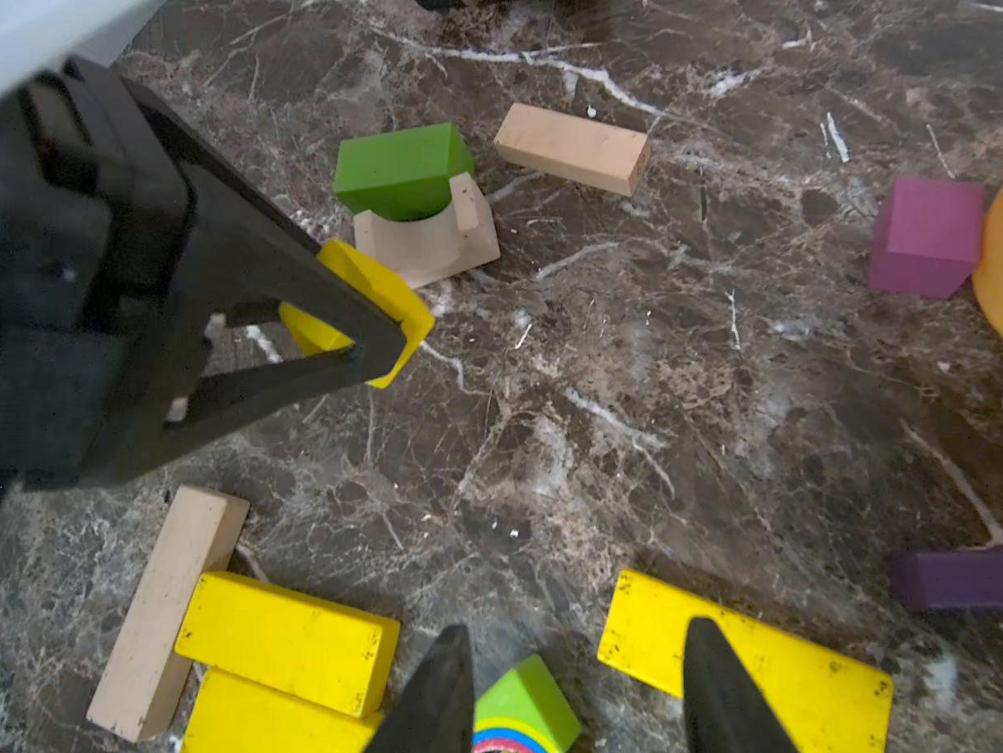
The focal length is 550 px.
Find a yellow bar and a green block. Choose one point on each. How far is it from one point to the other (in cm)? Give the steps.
Yellow bar: pixel (314, 649), depth ≈ 21.2 cm
Green block: pixel (396, 171), depth ≈ 26.3 cm
Gap across the image ≈ 18.6 cm
Depth gap = 26.3 - 21.2 = 5.1 cm
Straight-line distance = sqrt(gap across the image^2 + depth gap^2) = sqrt(18.6^2 + 5.1^2) = 19.3 cm
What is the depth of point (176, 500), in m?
0.247
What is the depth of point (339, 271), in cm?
17.4
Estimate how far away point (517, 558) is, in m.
0.221
